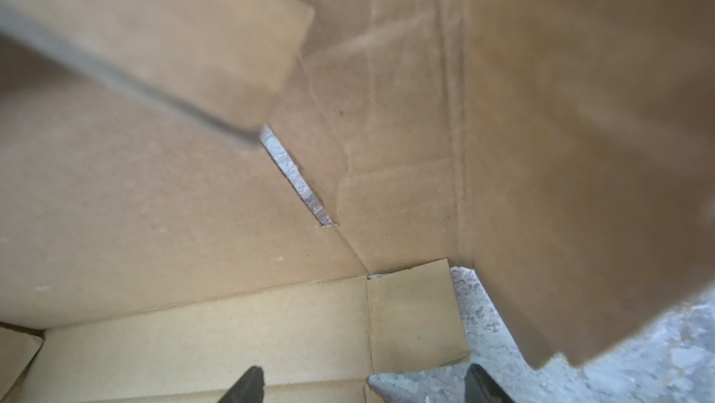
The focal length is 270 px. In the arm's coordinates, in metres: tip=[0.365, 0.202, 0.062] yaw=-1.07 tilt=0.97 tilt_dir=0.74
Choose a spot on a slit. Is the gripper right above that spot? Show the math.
Slit: at (269, 140)
Where the gripper would land: (392, 376)
Offset right in the picture ≈ -0.011 m
Offset up in the picture ≈ 0.062 m
Picture right, in the arm's axes = (cos(yaw), sin(yaw)) = (cos(-1.07), sin(-1.07)) = (0.480, -0.877)
Picture up, in the arm's axes = (-sin(yaw), cos(yaw)) = (0.877, 0.480)
Move = offset right × picture right + offset up × picture up = -0.011 × (0.480, -0.877) + 0.062 × (0.877, 0.480) = (0.049, 0.039) m
Goal = tip + move = (0.365, 0.202) + (0.049, 0.039) = (0.414, 0.241) m
Distance to move = √(0.049² + 0.039²) = 0.063 m
Lined up (within 0.02 m)? 0.063 ≥ 0.02, so no
